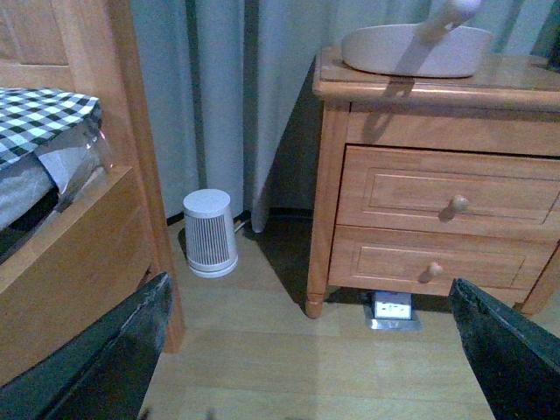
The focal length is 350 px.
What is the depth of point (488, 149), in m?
0.51
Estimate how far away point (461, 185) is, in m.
0.54
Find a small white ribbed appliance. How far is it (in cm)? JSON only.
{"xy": [210, 232], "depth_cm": 82.1}
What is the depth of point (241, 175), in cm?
87.3
